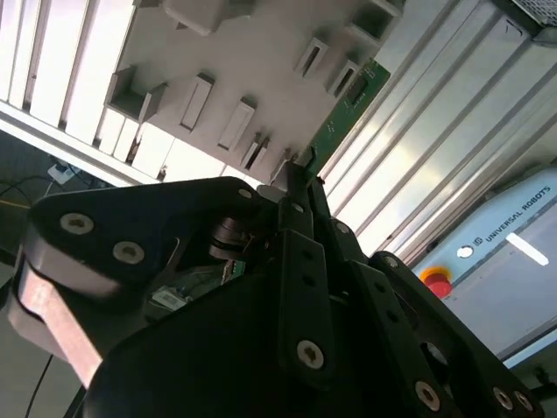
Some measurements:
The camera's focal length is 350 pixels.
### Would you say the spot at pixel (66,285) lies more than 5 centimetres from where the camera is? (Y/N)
Y

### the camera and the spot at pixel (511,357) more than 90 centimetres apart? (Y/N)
N

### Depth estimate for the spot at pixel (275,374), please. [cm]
6.6

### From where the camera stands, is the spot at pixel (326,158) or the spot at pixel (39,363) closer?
spot at pixel (326,158)

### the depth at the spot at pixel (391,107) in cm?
34.8

